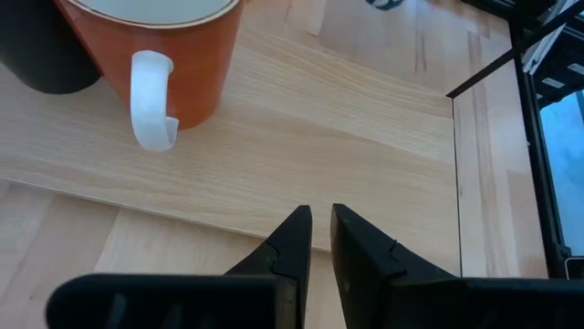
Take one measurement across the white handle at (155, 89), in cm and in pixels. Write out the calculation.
Real span ~ 4.9 cm
Endpoints: (155, 51), (155, 151)
Span in pixels = 151 - 51 = 100 px
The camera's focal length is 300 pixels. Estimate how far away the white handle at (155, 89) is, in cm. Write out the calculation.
Depth = focal length * real span / span in pixels = 300 * 4.9 / 100 = 14.7 cm
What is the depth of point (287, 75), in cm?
28.7
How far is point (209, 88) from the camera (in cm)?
19.7
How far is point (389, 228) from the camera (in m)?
0.26
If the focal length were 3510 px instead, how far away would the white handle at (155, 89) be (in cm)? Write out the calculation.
Depth = focal length * real span / span in pixels = 3510 * 4.9 / 100 = 172.0 cm
